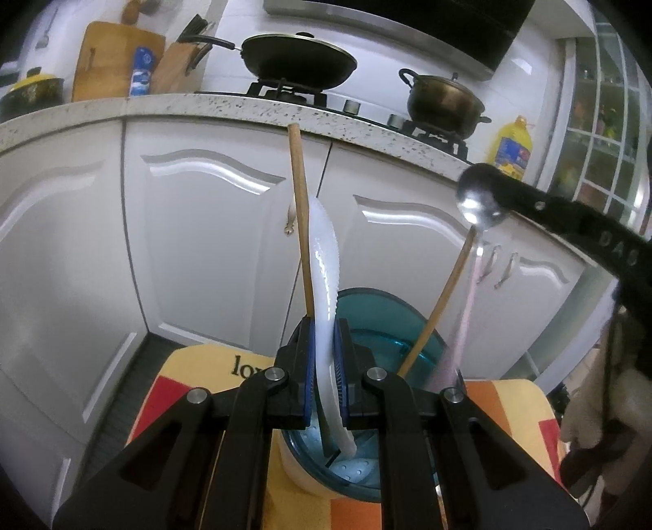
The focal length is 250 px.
- What's the distance from my viewpoint to the metal spoon near 475,204? In inches, please. Roughly is fine.
= 5
- Please estimate how far the white plastic spoon near 324,253 lies from the metal spoon near 475,204. In inches, please. Roughly is fine.
= 4
- Which one is closer up, the teal utensil holder near 379,310 or the white plastic spoon near 324,253?
= white plastic spoon
- Which lies at the greater depth: the surface at 240,265 or the surface at 381,303?
= surface at 240,265
- What is the depth value of the surface at 265,341? In inches, please. Roughly is fine.
= 26
- Find the depth of the surface at 487,435. In inches, please. Roughly is fine.
= 2
- which is nearer, the surface at 385,195 or the surface at 466,134
= surface at 385,195
